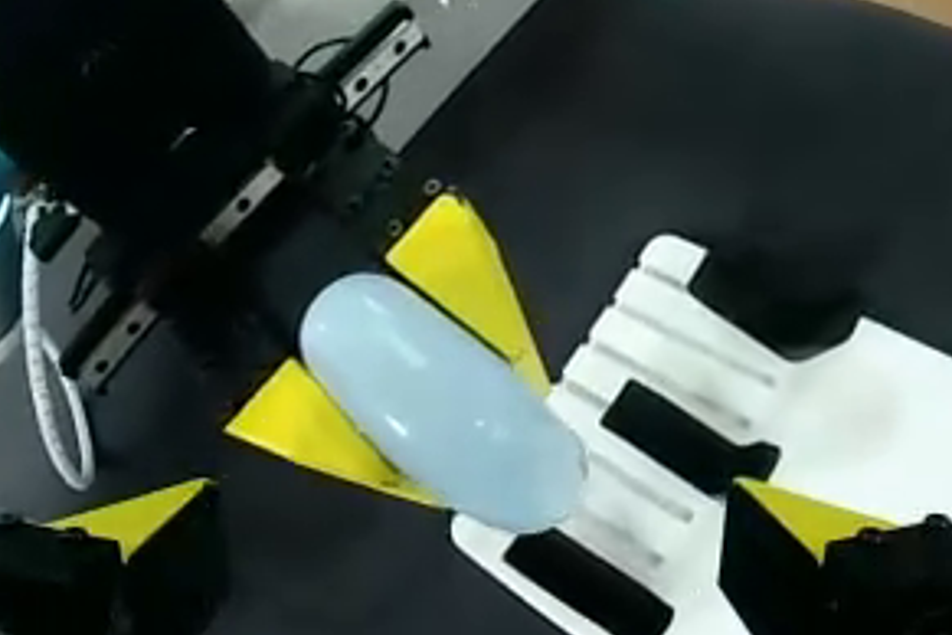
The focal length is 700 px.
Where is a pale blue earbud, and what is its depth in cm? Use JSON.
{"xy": [417, 384], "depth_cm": 10.2}
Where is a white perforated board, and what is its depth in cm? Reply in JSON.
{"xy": [898, 433], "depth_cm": 21.1}
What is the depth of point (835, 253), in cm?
26.5
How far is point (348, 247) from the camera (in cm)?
15.1
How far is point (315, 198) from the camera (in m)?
0.164
